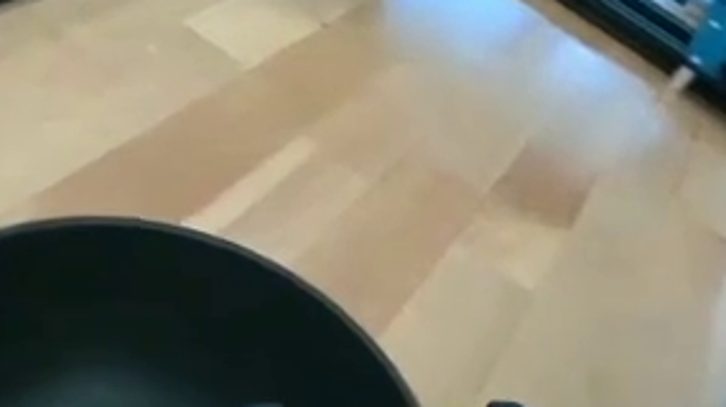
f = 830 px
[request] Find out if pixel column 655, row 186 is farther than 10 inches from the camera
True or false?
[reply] True.
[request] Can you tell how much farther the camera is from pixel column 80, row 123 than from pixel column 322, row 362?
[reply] Approx. 5.0 inches.
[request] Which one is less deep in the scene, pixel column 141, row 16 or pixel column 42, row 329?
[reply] Pixel column 42, row 329.
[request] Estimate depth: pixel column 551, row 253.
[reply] Approx. 17.8 inches.
